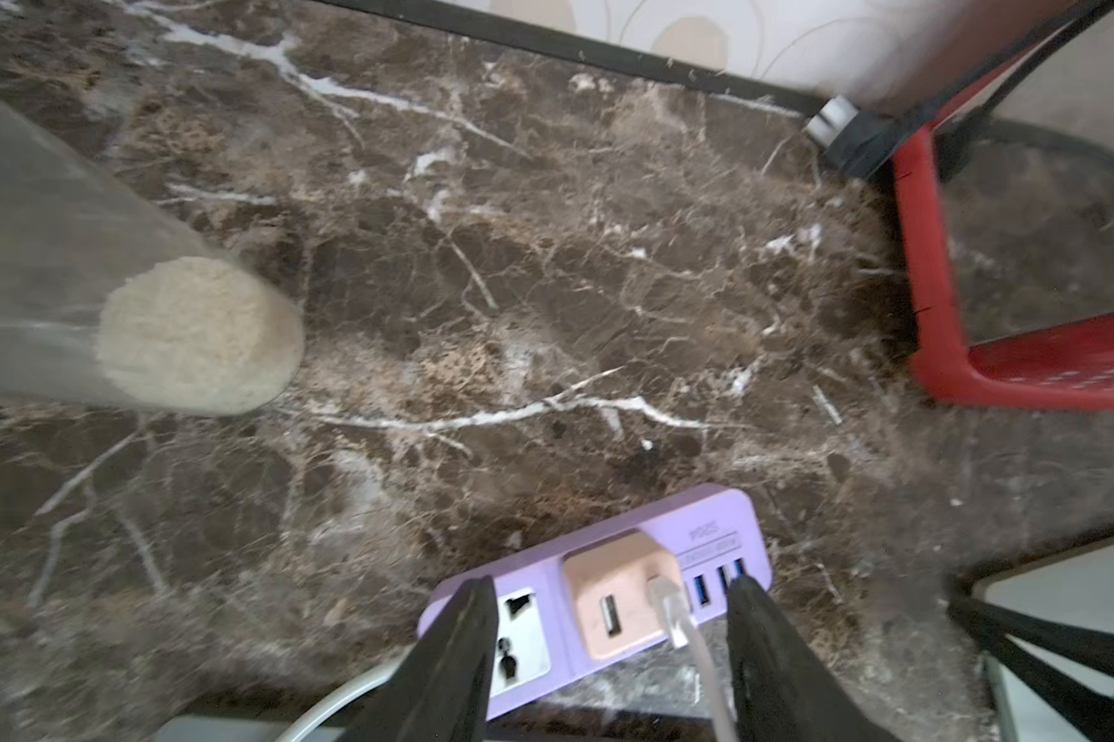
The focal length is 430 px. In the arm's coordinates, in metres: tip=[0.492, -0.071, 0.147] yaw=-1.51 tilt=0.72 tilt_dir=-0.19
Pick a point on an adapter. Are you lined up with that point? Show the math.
Adapter: pixel (620, 600)
Going straight down, the gripper lands at: (553, 522)
Error right in the image ~ 0.016 m
Error up in the image ~ -0.016 m
Image right, in the arm's axes = (cos(yaw), sin(yaw)) = (cos(-1.51), sin(-1.51)) = (0.061, -0.998)
Image up, in the arm's axes = (-sin(yaw), cos(yaw)) = (0.998, 0.061)
Move = error right * image right + error up * image up = 0.016 * (0.061, -0.998) + (-0.016) * (0.998, 0.061) = (-0.015, -0.017) m
Goal = tip + move = (0.492, -0.071) + (-0.015, -0.017) = (0.477, -0.088) m
Length of the move = sqrt((-0.015)**2 + (-0.017)**2) = 0.023 m
Lined up (within 0.02 m)? 0.023 >= 0.02, so no
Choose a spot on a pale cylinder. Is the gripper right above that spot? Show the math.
Pale cylinder: pixel (192, 333)
Going straight down, the gripper lands at: (553, 522)
Error right in the image ~ -0.129 m
Error up in the image ~ 0.068 m
Image right, in the arm's axes = (cos(yaw), sin(yaw)) = (cos(-1.51), sin(-1.51)) = (0.061, -0.998)
Image up, in the arm's axes = (-sin(yaw), cos(yaw)) = (0.998, 0.061)
Move = error right * image right + error up * image up = -0.129 * (0.061, -0.998) + 0.068 * (0.998, 0.061) = (0.060, 0.133) m
Goal = tip + move = (0.492, -0.071) + (0.060, 0.133) = (0.552, 0.062) m
Length of the move = sqrt(0.060**2 + 0.133**2) = 0.146 m
Lined up (within 0.02 m)? 0.146 >= 0.02, so no
